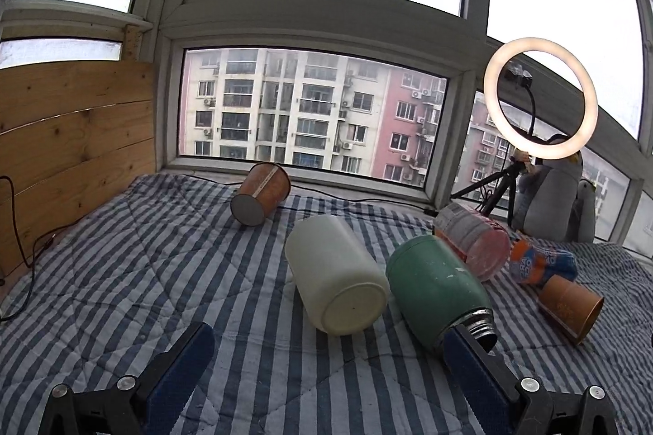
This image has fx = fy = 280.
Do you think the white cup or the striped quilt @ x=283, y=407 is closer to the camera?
the striped quilt

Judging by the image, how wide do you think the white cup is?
0.066 metres

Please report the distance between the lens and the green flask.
0.214 metres

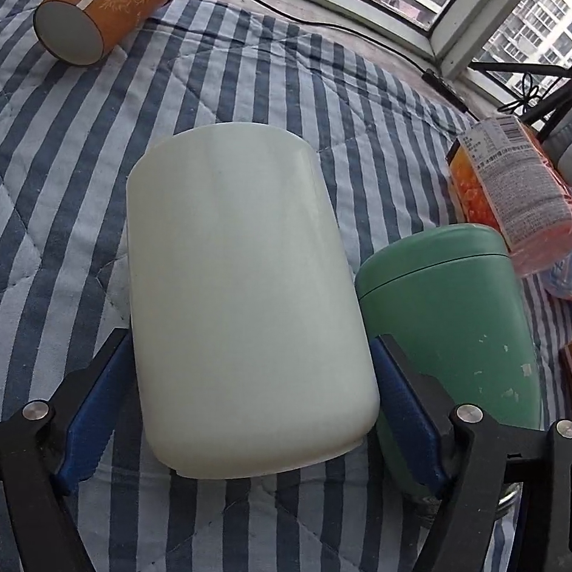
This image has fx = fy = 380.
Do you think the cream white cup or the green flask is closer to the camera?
the cream white cup

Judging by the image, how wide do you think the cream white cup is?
0.061 metres

